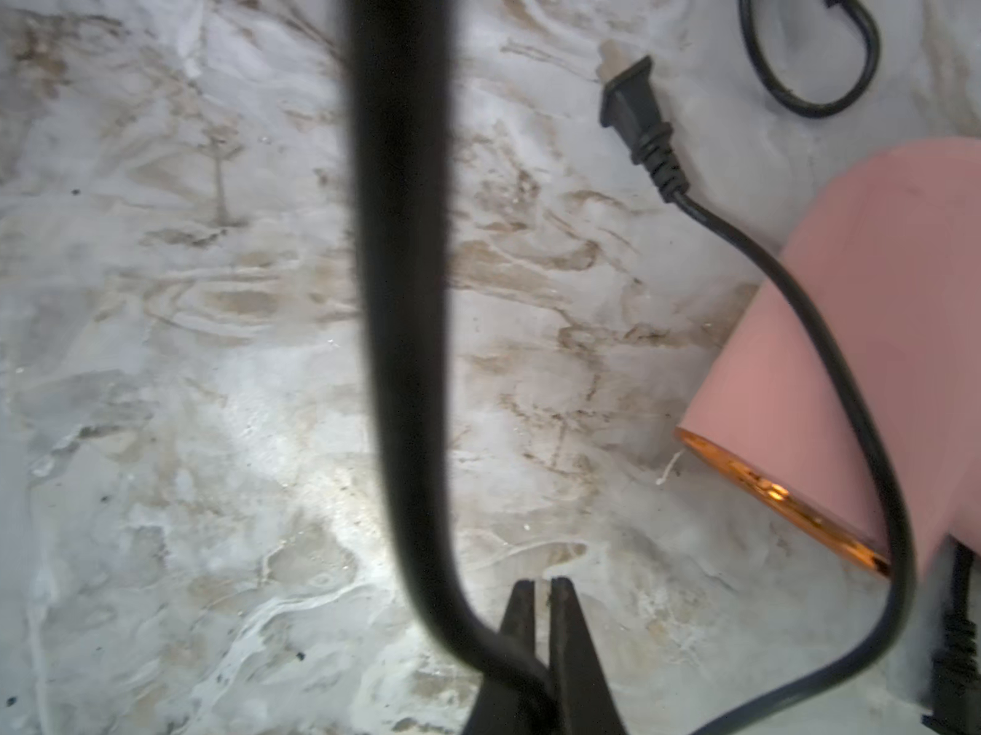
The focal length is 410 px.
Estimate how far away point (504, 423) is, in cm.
17.1
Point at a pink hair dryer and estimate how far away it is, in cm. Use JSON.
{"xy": [939, 247], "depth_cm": 11.0}
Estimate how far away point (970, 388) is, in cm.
10.7
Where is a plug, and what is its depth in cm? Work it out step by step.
Position in the image: (632, 113)
Edges: (610, 40), (654, 183)
Span in pixels = √((654 - 610)² + (183 - 40)²) = 150 px
Real span ≈ 5.9 cm
Depth = focal length · real span / span in pixels = 410 · 5.9 / 150 = 16.1 cm
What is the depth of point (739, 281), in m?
0.175
